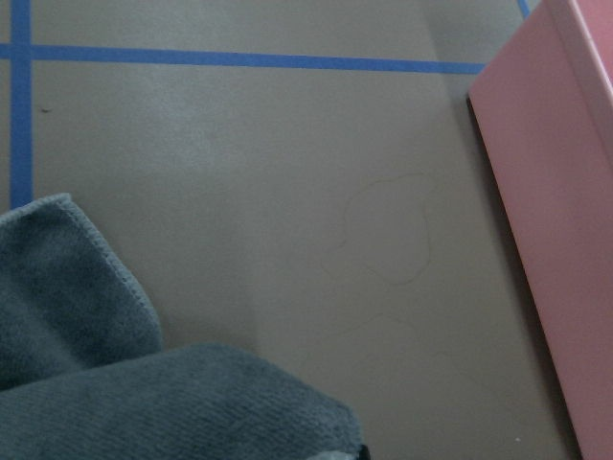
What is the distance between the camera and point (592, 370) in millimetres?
260

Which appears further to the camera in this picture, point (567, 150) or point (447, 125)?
point (447, 125)

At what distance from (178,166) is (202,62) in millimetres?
74

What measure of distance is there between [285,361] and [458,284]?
0.12m

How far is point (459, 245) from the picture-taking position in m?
0.30

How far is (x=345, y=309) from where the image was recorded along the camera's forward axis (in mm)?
259

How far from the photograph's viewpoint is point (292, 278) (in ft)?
0.84

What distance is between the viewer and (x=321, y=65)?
0.31 m

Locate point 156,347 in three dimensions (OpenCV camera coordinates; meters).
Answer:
(-0.075, 0.059, 0.219)

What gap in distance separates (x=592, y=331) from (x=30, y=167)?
325 mm

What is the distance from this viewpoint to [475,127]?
33.5cm

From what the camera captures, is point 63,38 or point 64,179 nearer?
point 64,179

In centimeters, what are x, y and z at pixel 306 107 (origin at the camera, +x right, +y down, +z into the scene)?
(-0.1, -8.0, 29.5)

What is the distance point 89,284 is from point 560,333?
27.8 cm

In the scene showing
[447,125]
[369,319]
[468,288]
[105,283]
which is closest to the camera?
[105,283]

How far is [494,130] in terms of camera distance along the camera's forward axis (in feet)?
1.05

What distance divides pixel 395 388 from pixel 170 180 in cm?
17.5

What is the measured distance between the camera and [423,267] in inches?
11.19

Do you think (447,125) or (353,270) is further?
(447,125)

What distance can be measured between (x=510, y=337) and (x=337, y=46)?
0.23 m

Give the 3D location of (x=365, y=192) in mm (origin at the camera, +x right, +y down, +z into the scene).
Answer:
(38, -24, 289)

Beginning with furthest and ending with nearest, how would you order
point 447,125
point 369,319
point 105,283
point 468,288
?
point 447,125 > point 468,288 > point 369,319 > point 105,283

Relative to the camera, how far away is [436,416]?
0.26 meters
